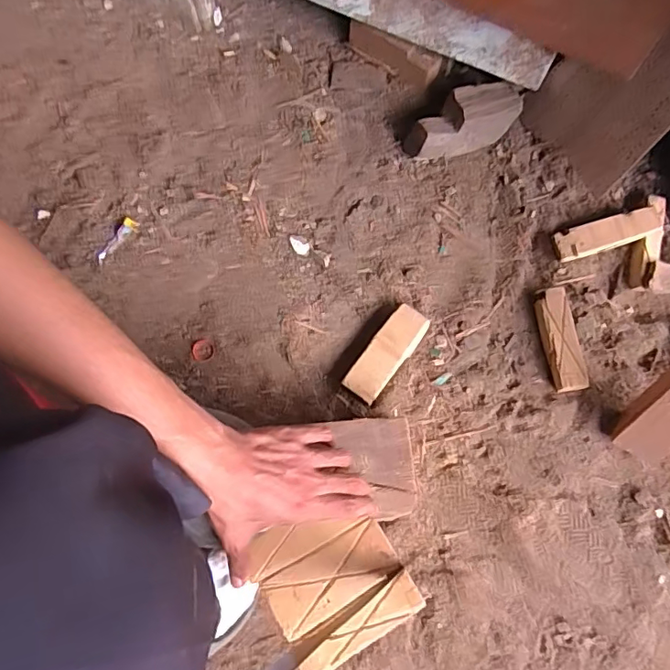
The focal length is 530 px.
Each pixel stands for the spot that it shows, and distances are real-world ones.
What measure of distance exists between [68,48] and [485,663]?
3.032 feet

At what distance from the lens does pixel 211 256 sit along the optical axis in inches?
26.47

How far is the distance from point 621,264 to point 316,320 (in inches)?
15.64

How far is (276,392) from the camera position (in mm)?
638

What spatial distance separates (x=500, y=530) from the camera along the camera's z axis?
595mm

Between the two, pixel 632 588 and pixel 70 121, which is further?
pixel 70 121

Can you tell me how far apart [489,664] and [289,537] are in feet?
0.90

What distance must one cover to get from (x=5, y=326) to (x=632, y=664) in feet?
2.21

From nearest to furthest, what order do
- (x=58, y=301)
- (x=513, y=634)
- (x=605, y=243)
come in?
1. (x=58, y=301)
2. (x=513, y=634)
3. (x=605, y=243)

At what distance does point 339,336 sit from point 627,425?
0.34m

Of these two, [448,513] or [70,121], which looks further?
[70,121]

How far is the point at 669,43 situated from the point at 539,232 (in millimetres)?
232

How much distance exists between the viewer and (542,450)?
0.62 metres

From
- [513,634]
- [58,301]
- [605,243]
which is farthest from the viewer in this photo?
[605,243]

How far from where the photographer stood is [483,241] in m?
0.69

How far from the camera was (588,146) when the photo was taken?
2.185ft

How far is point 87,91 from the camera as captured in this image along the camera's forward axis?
709mm

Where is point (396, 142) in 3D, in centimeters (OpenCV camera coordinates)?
(8.3, -25.8, 70.5)

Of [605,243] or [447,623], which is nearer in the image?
[447,623]

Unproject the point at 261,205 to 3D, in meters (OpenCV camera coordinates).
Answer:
(-0.096, -0.169, 0.689)

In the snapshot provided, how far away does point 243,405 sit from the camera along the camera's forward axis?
2.069 ft

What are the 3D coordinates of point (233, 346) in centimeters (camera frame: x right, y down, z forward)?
(-12.4, 1.4, 64.5)

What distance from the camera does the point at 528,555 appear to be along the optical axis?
0.59m
